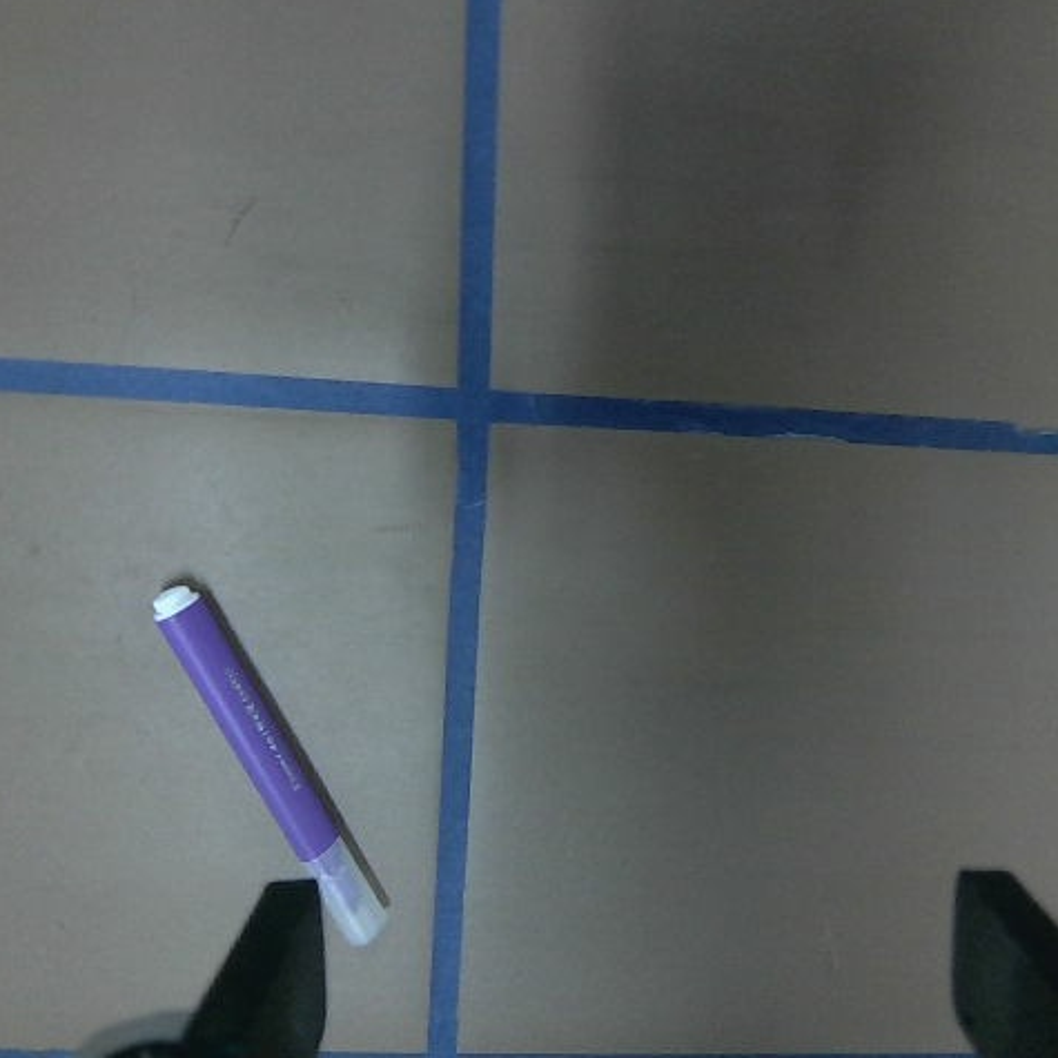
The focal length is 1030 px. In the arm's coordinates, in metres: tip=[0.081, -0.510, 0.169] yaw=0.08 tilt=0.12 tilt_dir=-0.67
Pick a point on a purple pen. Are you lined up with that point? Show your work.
Purple pen: at (185, 622)
Where the gripper would land: (545, 600)
Error right in the image ≈ -0.111 m
Error up in the image ≈ 0.001 m
Image right, in the arm's axes = (cos(yaw), sin(yaw)) = (cos(0.08), sin(0.08)) = (0.997, 0.080)
Image up, in the arm's axes = (-sin(yaw), cos(yaw)) = (-0.080, 0.997)
Move = error right × image right + error up × image up = -0.111 × (0.997, 0.080) + 0.001 × (-0.080, 0.997) = (-0.111, -0.008) m
Target = tip + move = (0.081, -0.510) + (-0.111, -0.008) = (-0.030, -0.518) m
Length of the move = √((-0.111)² + (-0.008)²) = 0.111 m
Lined up (within 0.02 m)? 0.111 ≥ 0.02, so no
